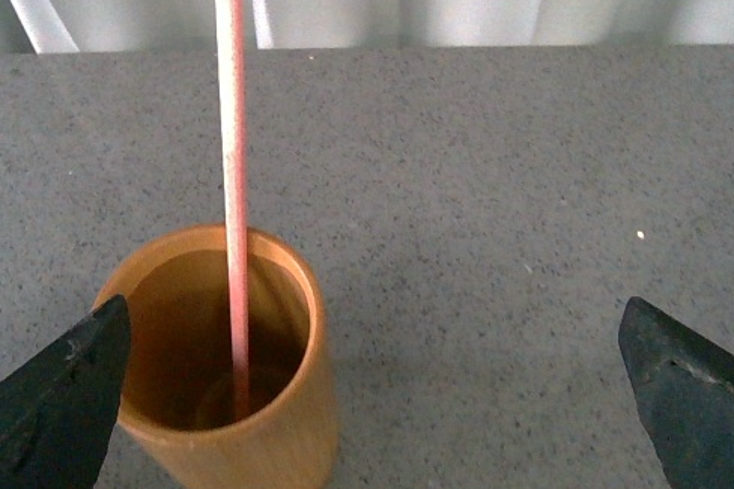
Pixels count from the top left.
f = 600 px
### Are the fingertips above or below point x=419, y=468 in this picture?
Above.

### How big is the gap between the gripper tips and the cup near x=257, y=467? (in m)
Approx. 0.130 metres.

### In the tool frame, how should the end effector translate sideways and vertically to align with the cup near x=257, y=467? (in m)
0.027 metres left, 0.117 metres down.

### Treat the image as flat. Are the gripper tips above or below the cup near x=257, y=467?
Above.

